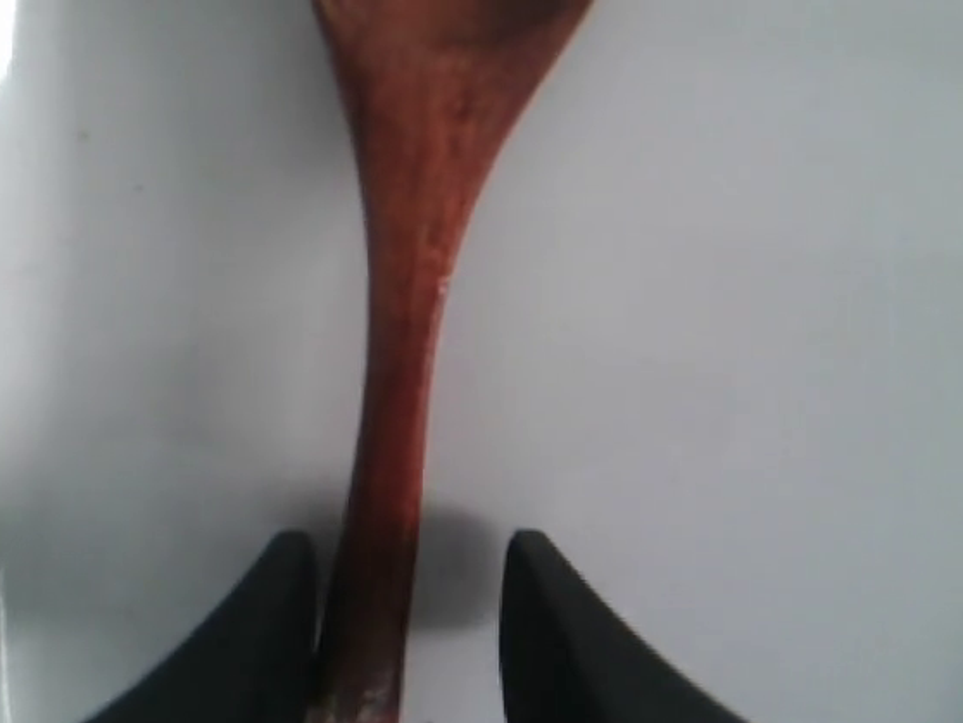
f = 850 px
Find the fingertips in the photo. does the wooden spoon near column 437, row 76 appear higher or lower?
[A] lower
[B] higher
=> B
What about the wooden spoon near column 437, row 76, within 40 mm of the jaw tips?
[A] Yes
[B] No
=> B
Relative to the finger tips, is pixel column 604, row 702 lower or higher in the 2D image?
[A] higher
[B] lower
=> B
